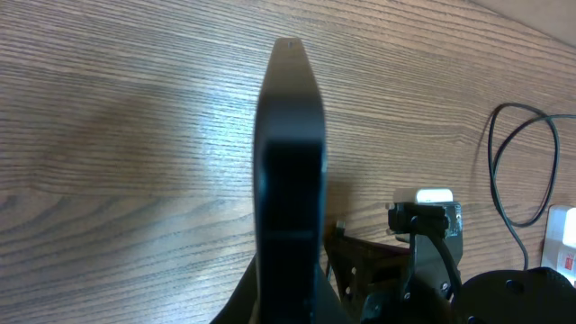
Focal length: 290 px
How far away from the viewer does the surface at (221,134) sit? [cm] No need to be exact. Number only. 26
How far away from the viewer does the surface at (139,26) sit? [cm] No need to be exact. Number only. 22
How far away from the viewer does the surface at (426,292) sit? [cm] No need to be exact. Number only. 20
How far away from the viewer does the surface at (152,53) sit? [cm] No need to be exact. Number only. 23
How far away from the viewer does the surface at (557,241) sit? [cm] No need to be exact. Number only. 46
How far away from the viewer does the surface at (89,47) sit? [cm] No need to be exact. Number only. 21
